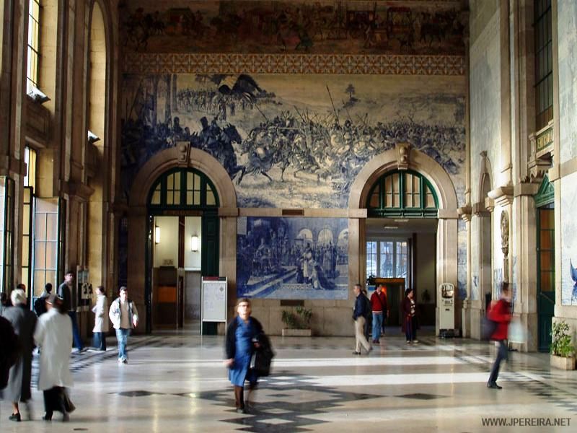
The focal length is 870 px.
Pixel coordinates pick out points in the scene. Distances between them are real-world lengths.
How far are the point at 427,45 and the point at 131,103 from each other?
9.85 m

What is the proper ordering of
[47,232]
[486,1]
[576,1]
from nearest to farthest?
[576,1] → [47,232] → [486,1]

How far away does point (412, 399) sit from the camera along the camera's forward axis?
12.9 metres

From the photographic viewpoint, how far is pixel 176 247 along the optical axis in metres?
37.3

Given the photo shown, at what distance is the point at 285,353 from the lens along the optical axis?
67.8 feet

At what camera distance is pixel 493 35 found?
82.4ft

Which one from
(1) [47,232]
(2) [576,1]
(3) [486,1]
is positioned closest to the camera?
(2) [576,1]

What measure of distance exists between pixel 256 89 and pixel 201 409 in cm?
1797

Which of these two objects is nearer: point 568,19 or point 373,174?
point 568,19

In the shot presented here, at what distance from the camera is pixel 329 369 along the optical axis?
56.6ft

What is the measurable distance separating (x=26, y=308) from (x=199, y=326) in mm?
23243

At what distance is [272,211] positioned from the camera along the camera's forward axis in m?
28.1

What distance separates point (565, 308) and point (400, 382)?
527cm

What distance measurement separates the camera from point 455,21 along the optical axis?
94.2 feet

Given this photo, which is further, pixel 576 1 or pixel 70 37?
pixel 70 37

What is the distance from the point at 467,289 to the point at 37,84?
14565 millimetres

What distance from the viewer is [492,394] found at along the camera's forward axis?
44.0 ft

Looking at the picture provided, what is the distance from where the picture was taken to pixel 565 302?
18.6 meters

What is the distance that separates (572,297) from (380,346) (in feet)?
22.3

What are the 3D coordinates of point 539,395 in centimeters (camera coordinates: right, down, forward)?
(386, 274, 1342)

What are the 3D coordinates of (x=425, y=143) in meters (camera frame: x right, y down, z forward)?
(4.47, -2.38, 28.45)

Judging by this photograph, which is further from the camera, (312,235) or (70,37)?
(312,235)

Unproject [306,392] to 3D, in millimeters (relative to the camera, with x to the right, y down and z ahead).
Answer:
(287, 2738, 13633)
